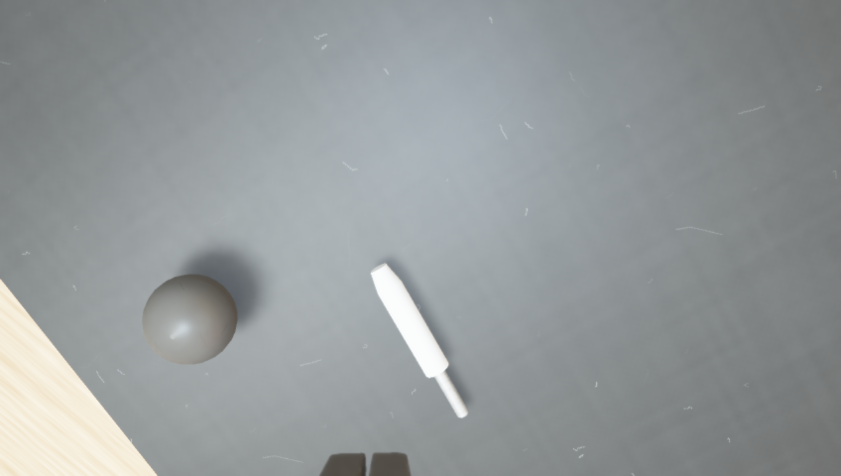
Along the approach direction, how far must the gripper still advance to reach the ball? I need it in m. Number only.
0.082
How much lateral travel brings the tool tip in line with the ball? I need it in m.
left by 0.057
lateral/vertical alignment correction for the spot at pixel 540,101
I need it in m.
right by 0.041, then up by 0.049
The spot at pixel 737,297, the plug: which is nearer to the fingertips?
plug
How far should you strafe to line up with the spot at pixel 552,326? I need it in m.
right by 0.048
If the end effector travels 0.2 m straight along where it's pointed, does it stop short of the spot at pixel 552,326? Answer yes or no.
No.
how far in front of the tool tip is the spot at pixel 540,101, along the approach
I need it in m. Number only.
0.104
